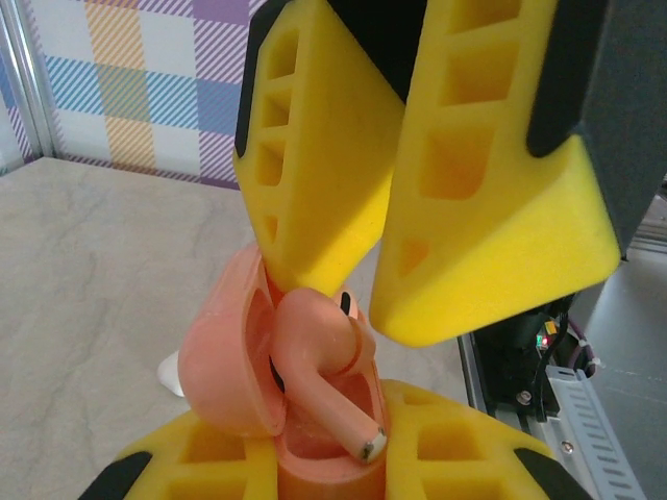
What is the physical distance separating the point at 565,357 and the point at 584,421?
8.8 centimetres

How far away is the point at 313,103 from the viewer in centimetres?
8.3

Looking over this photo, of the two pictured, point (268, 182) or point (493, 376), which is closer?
point (268, 182)

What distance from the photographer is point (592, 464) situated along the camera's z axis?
0.354 metres

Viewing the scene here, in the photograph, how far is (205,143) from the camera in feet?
2.403

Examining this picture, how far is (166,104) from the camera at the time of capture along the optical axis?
70.5 centimetres

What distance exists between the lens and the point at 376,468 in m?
0.065

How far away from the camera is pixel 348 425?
6.5 cm

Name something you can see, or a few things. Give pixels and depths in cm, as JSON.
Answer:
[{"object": "salmon-pink charging case", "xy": [225, 365], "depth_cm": 6.2}]

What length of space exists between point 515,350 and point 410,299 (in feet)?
1.422

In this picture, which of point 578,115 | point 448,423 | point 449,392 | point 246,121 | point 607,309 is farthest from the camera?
point 607,309

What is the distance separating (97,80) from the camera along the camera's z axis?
2.287ft

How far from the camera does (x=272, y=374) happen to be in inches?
2.76

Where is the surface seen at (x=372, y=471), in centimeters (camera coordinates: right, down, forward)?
(0.7, 3.5, 6.5)

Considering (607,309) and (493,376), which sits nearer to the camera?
(493,376)

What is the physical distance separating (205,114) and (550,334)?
62.0cm

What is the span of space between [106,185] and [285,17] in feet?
2.220

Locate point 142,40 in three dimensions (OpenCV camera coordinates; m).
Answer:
(-0.299, -0.341, 0.653)
